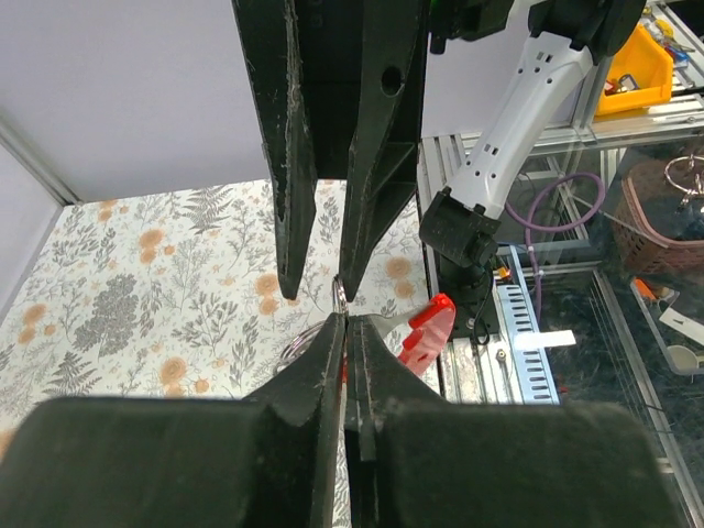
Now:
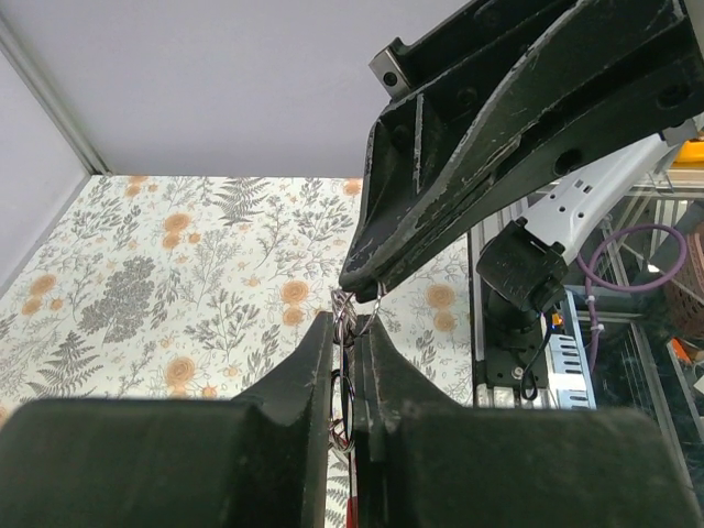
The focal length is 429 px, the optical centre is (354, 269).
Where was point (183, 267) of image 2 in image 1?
[162, 278]
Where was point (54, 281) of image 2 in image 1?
[44, 309]
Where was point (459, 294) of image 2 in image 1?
[414, 263]
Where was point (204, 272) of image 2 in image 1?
[182, 279]
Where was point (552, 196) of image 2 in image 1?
[468, 163]
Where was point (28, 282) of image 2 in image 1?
[19, 314]
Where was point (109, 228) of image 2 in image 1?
[88, 253]
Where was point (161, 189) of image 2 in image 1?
[132, 210]
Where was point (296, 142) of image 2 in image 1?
[251, 147]
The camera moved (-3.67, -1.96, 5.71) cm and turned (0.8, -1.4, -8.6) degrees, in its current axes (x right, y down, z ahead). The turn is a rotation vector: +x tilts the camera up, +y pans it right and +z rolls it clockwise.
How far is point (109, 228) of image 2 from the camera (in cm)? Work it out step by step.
Same point in image 1: (88, 253)
Lens distortion: small
Without the rotation = (88, 253) rotated by (-0.8, 1.4, 8.6) degrees = (107, 221)
Shift in y = 221 - 228 = -7 px, too small to triangulate
Depth by eye ≈ 72.3 cm
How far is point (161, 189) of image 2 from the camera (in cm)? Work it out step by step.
Same point in image 1: (132, 210)
Lens distortion: small
Without the rotation = (132, 210) rotated by (-0.8, 1.4, 8.6) degrees = (156, 185)
Shift in x = 156 - 161 = -5 px, too small to triangulate
Depth by eye ≈ 77.4 cm
